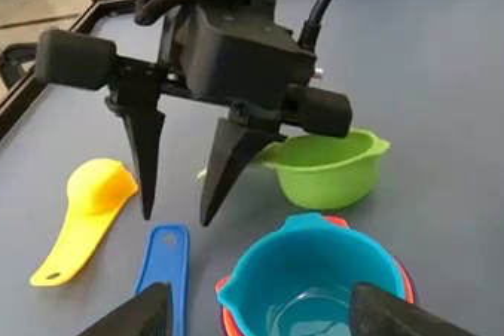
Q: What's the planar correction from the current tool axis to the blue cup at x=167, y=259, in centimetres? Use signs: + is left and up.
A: 4.4, -7.7
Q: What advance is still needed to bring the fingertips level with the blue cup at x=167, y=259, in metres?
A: 0.189
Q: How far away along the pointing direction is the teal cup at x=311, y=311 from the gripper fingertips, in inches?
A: 4.3
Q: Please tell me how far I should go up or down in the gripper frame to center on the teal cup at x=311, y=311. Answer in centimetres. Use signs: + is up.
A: -6.8
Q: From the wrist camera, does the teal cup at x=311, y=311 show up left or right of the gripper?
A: right
